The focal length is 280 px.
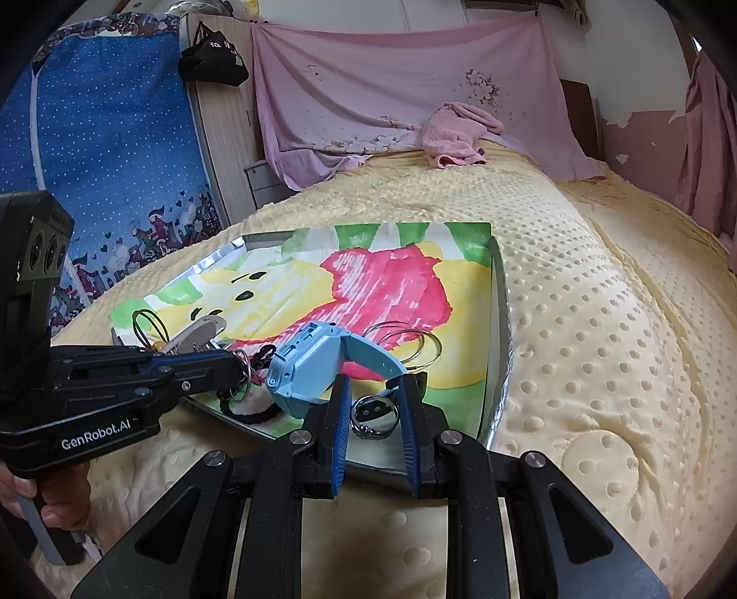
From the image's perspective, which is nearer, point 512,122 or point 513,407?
point 513,407

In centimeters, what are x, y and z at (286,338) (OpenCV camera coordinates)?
(-6.7, 2.2, 21.8)

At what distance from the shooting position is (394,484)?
0.335ft

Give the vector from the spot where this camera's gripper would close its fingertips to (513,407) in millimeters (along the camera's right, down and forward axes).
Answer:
(79, 18, 9)

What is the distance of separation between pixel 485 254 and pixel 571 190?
81.2 centimetres

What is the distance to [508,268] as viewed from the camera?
25.7cm

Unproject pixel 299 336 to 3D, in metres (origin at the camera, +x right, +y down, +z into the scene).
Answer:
(-0.038, 0.013, 0.149)

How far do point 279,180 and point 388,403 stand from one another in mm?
1428

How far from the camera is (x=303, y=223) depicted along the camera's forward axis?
47.1cm

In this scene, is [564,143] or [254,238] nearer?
[254,238]

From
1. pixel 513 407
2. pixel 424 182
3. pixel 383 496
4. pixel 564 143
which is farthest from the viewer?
pixel 564 143

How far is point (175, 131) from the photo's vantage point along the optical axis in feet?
2.574

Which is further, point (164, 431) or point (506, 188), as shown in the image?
point (506, 188)

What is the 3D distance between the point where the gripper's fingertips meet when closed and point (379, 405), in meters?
0.008

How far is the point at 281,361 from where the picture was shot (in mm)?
136

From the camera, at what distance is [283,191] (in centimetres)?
130.3

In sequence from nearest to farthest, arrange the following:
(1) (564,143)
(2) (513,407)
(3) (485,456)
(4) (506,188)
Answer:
(3) (485,456), (2) (513,407), (4) (506,188), (1) (564,143)

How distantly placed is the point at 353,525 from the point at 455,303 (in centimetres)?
18.1

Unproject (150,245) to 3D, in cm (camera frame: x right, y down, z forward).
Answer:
(-80.2, -23.8, 78.6)

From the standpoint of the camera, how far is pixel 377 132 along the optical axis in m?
1.113

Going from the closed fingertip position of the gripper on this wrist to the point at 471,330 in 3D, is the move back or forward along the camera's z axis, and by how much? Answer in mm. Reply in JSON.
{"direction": "forward", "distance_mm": 67}

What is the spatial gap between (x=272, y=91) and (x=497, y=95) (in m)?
1.204

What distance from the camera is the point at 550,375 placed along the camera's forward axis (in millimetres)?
148

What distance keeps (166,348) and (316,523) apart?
0.493 feet

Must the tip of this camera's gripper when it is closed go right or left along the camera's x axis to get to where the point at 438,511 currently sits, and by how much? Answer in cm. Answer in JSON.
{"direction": "right", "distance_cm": 2.8}

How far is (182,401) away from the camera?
0.163m

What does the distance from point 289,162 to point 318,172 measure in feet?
0.611
